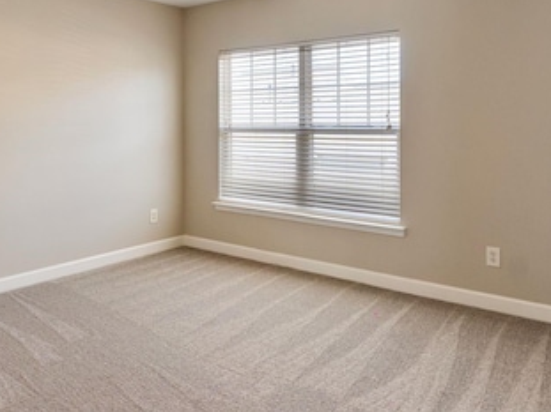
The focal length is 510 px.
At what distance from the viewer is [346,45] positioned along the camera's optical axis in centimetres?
404

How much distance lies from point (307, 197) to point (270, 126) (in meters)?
0.72

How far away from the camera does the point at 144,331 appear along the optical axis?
10.3ft

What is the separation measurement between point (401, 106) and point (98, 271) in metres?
2.76

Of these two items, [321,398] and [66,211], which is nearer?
[321,398]

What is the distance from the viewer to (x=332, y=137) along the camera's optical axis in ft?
13.9

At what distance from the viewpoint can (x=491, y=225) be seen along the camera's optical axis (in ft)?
11.8

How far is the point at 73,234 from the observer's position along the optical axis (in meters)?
4.15

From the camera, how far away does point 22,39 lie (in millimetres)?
3571

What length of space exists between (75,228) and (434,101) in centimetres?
297

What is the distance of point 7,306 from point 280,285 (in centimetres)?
196

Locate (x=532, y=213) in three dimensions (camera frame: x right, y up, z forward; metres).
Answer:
(1.58, -0.02, 3.44)

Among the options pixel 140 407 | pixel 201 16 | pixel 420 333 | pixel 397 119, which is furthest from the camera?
pixel 201 16

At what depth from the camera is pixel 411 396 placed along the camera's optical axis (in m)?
2.56

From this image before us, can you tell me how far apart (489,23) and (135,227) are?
3286 mm

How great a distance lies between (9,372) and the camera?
258 cm

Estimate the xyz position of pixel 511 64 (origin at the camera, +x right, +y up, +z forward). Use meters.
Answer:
(1.49, 0.92, 3.37)

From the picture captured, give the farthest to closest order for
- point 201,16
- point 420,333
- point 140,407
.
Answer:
point 201,16
point 420,333
point 140,407

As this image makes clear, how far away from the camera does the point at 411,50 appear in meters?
3.71

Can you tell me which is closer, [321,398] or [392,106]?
[321,398]

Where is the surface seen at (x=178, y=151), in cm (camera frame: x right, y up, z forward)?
(-99, 56, 505)

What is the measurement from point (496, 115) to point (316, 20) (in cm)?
156

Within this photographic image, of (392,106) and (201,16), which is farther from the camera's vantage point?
(201,16)
